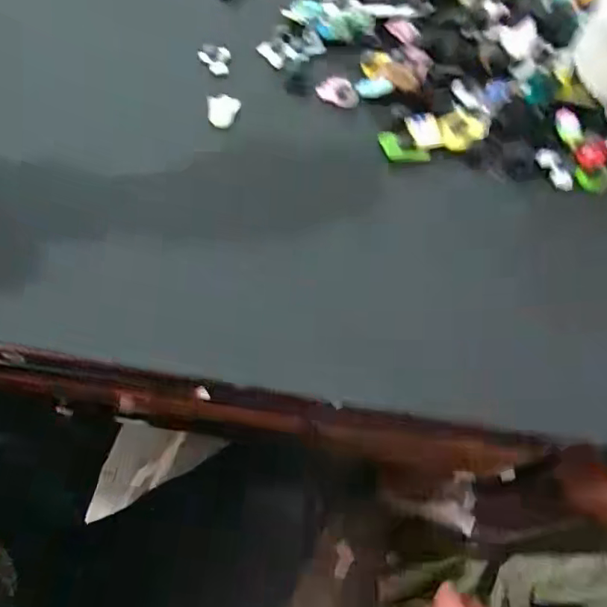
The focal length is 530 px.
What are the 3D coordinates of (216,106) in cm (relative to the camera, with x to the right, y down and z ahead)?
(-6.5, -14.5, 38.4)

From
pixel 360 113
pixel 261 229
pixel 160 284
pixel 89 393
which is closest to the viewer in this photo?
pixel 89 393

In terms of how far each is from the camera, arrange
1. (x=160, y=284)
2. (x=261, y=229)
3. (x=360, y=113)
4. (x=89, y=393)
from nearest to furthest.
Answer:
1. (x=89, y=393)
2. (x=360, y=113)
3. (x=261, y=229)
4. (x=160, y=284)

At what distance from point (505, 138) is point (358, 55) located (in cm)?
12.7

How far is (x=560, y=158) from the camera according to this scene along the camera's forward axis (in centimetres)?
35.5

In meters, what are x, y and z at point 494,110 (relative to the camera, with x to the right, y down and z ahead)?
(0.130, -0.133, 0.374)

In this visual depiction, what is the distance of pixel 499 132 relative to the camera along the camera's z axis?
36.8cm

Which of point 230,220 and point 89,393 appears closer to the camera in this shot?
point 89,393

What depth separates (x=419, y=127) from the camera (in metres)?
0.36

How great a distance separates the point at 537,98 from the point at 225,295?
0.29 metres

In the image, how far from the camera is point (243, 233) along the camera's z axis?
0.45m

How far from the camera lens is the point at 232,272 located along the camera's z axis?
47.4 centimetres

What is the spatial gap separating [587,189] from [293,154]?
199 mm

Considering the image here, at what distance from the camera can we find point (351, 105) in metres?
0.39

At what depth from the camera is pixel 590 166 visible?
354 mm

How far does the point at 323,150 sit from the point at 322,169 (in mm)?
14

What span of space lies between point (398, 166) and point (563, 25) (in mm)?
183

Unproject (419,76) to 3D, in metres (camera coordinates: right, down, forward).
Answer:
(0.081, -0.162, 0.385)

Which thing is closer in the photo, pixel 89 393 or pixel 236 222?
pixel 89 393

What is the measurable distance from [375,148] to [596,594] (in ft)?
1.64

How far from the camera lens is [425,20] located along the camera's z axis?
1.410ft

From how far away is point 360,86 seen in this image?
1.284ft

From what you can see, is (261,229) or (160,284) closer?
(261,229)
